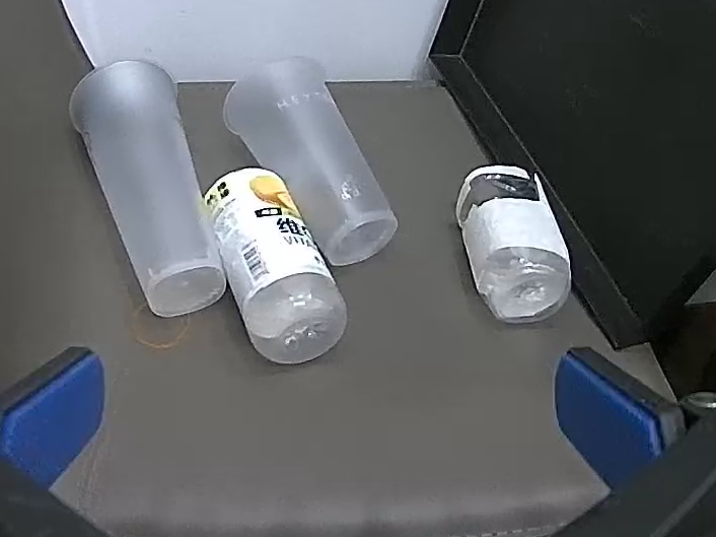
Prompt: To help someone find the yellow label at x=275, y=262, should I tell them to look right of the frosted translucent plastic cup in the image?
Response: yes

Prompt: Suppose the frame gets spun around a half turn. Would the yellow label at x=275, y=262 then be to the right or left of the frosted translucent plastic cup?
Response: left

Prompt: If someone blew on the white label at x=509, y=233 from the side facing the middle of the photo, which way would it drift in the image, right or left?
Response: right

